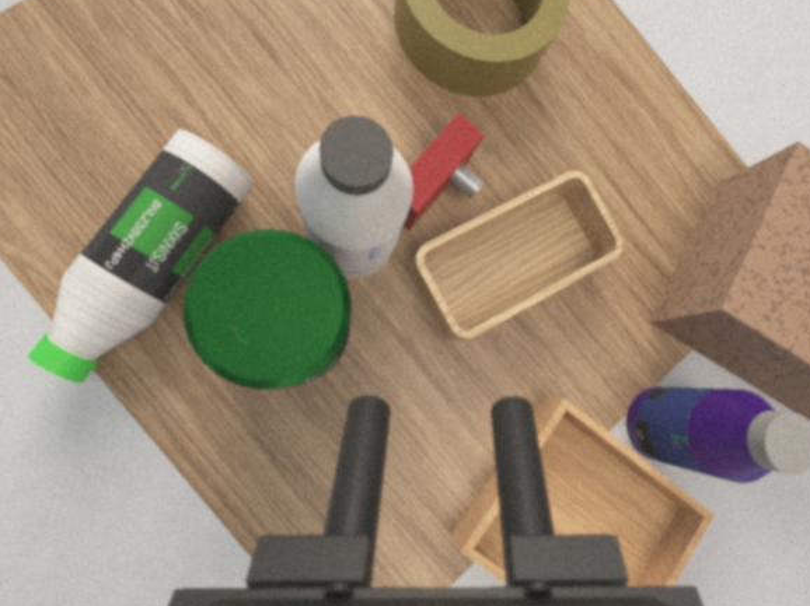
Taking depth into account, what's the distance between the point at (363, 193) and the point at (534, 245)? Approx. 182 mm.
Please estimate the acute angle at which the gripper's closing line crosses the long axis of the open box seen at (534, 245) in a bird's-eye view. Approx. 30 degrees.
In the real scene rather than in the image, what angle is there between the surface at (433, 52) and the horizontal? Approx. 90 degrees.
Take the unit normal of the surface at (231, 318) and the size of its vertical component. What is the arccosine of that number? Approx. 0 degrees.
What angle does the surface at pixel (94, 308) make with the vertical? Approx. 64 degrees.
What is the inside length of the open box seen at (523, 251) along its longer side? Approx. 119 mm.
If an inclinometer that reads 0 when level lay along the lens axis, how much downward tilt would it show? Approx. 81 degrees.
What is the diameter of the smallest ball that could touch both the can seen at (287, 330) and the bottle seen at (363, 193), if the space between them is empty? Approx. 6 mm.
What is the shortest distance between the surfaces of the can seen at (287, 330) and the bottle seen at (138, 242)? Approx. 26 mm.
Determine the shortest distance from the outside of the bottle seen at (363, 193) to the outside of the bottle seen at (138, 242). Approx. 37 mm.
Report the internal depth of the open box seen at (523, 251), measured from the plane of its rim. Approx. 36 mm.
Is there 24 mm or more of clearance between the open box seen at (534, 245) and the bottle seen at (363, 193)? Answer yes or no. No.
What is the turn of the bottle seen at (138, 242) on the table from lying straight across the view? Approx. 58 degrees.
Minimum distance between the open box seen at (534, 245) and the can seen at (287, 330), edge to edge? Approx. 46 mm.
